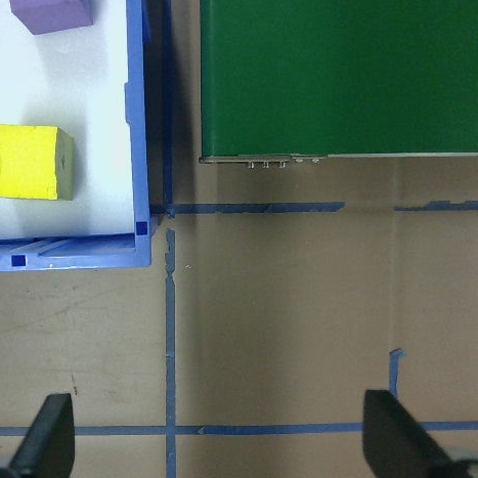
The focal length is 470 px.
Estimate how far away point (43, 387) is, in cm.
51.3
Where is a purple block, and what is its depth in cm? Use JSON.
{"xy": [48, 5], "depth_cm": 40.5}
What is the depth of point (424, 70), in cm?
42.0
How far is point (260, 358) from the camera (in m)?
0.509
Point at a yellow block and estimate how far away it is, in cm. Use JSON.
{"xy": [29, 161], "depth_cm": 40.4}
